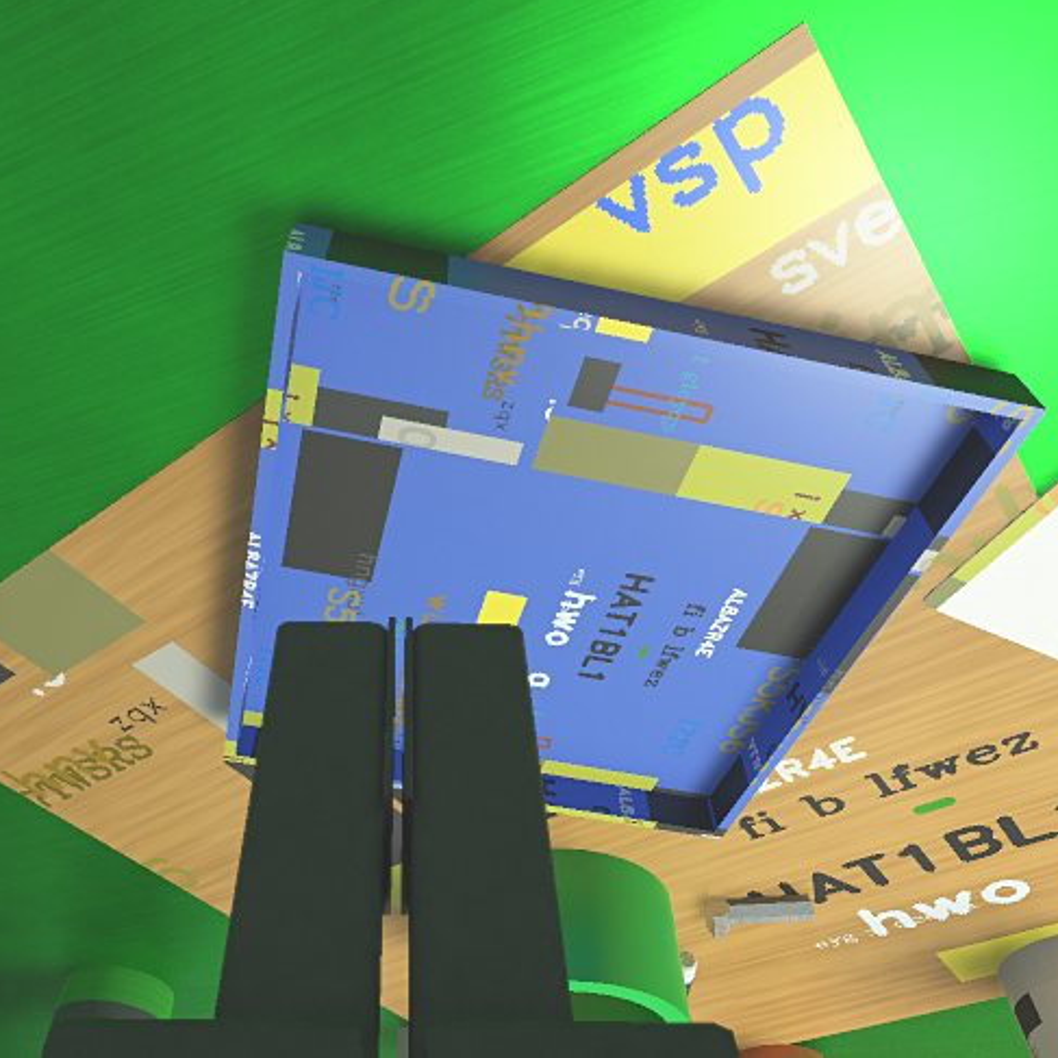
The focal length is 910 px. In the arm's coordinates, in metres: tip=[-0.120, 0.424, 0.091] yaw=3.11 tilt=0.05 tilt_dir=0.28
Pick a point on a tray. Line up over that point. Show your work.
Tray: at (602, 507)
Going straight down, the gripper lands at: (430, 291)
Gap right in the image ≈ 0.047 m
Gap up in the image ≈ -0.067 m
Image right, in the arm's axes = (cos(yaw), sin(yaw)) = (cos(3.11), sin(3.11)) = (-1.000, 0.032)
Image up, in the arm's axes = (-sin(yaw), cos(yaw)) = (-0.032, -1.000)
Move = gap right × image right + gap up × image up = 0.047 × (-1.000, 0.032) + (-0.067) × (-0.032, -1.000) = (-0.045, 0.069) m
Target = tip + move = (-0.120, 0.424) + (-0.045, 0.069) = (-0.165, 0.493) m
Distance to move = √((-0.045)² + 0.069²) = 0.082 m
Lined up before the move (within 0.02 m)? 0.082 ≥ 0.02, so no
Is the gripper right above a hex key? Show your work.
Hex key: at (757, 911)
Going straight down, the gripper lands at: (430, 291)
Gap right in the image ≈ 0.135 m
Gap up in the image ≈ -0.264 m
Image right, in the arm's axes = (cos(yaw), sin(yaw)) = (cos(3.11), sin(3.11)) = (-1.000, 0.032)
Image up, in the arm's axes = (-sin(yaw), cos(yaw)) = (-0.032, -1.000)
Move = gap right × image right + gap up × image up = 0.135 × (-1.000, 0.032) + (-0.264) × (-0.032, -1.000) = (-0.127, 0.268) m
Target = tip + move = (-0.120, 0.424) + (-0.127, 0.268) = (-0.247, 0.692) m
Distance to move = √((-0.127)² + 0.268²) = 0.297 m
Lined up (within 0.02 m)? 0.297 ≥ 0.02, so no
